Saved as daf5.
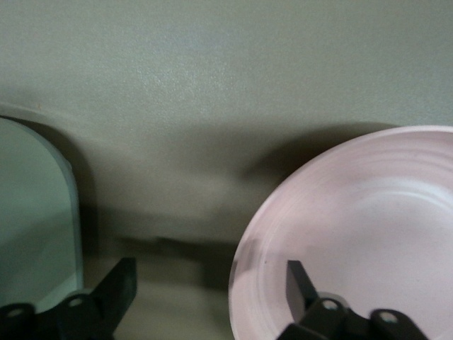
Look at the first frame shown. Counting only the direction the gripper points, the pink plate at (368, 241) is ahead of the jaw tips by 1.1 centimetres.
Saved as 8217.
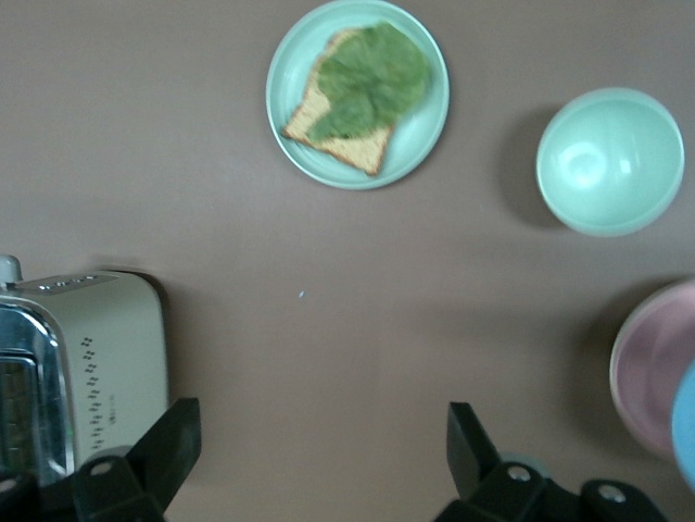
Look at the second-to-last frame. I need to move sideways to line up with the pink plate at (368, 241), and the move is 9.9 centimetres right.
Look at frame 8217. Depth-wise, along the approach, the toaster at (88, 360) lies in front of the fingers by 23.3 centimetres.
